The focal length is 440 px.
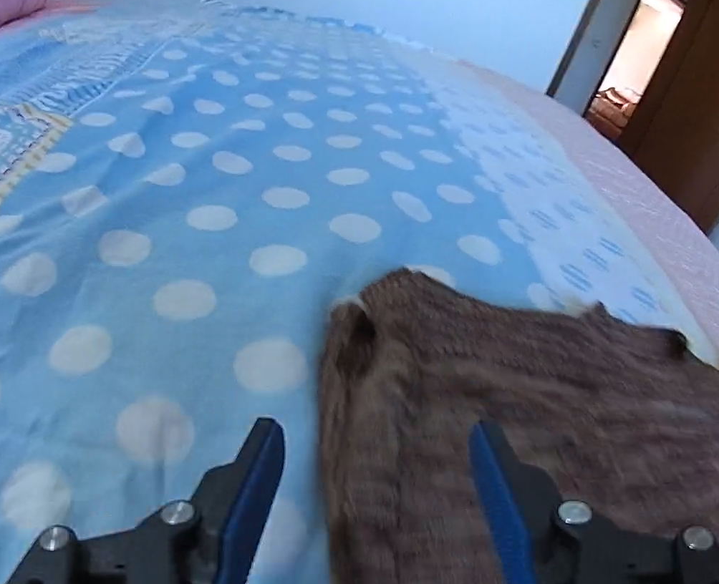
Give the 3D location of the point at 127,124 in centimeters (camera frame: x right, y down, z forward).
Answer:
(-19.0, -13.9, 30.5)

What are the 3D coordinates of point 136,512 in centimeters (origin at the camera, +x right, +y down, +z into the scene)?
(-7.8, 7.4, 12.3)

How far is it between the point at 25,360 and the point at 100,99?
11.66 inches

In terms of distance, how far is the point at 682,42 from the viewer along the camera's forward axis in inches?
72.24

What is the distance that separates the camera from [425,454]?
15.5 centimetres

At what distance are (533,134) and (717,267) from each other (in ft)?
1.23

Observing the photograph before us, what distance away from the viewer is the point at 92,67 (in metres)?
0.39

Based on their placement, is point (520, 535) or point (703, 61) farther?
point (703, 61)

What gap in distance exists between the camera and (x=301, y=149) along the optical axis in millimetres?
347

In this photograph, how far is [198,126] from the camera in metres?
0.34

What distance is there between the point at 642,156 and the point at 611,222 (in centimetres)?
245.2

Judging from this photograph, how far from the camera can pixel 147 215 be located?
9.38 inches

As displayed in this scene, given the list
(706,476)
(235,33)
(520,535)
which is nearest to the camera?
(520,535)

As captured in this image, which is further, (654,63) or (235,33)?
(654,63)

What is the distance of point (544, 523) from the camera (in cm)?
6.9

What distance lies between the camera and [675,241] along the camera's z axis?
0.52 meters

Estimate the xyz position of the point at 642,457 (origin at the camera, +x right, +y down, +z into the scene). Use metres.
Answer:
(0.147, 0.084, 0.181)

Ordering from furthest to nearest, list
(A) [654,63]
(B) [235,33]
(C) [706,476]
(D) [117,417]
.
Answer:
(A) [654,63] > (B) [235,33] > (C) [706,476] > (D) [117,417]

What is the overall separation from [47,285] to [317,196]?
183mm

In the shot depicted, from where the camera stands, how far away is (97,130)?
28.8cm

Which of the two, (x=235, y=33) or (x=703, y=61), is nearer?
(x=235, y=33)

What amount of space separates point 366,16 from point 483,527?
6.908 ft

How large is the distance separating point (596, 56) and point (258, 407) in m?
4.50
